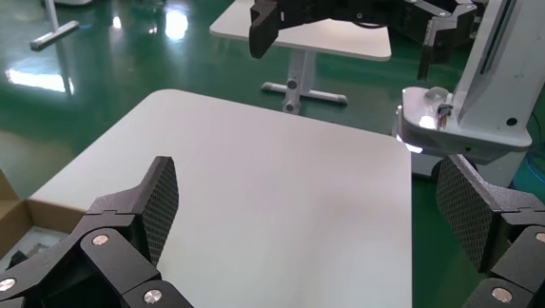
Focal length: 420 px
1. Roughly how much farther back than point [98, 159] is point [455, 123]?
1.13 metres behind.
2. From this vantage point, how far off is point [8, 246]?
0.58 metres.
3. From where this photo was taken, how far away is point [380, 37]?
About 1.46 metres from the camera.
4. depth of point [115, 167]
Approximately 0.76 metres.
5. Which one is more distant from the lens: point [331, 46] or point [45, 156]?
Point [45, 156], I'd say.
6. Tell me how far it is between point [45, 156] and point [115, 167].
Approximately 1.56 metres.
